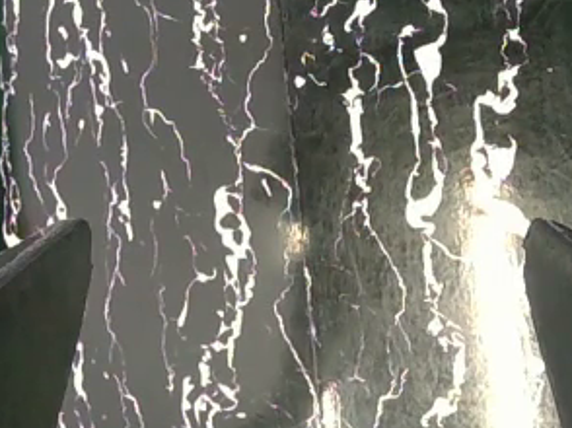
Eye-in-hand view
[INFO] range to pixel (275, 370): 0.456 m.
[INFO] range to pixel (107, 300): 0.537 m.
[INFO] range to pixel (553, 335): 0.136 m.
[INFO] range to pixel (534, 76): 0.347 m.
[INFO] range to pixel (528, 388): 0.366 m.
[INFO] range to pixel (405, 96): 0.386 m.
